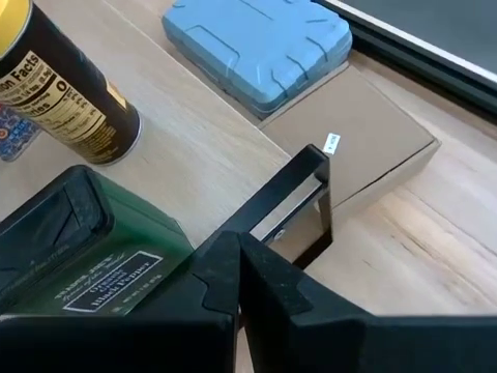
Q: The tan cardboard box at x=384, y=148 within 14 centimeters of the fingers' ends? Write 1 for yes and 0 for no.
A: 0
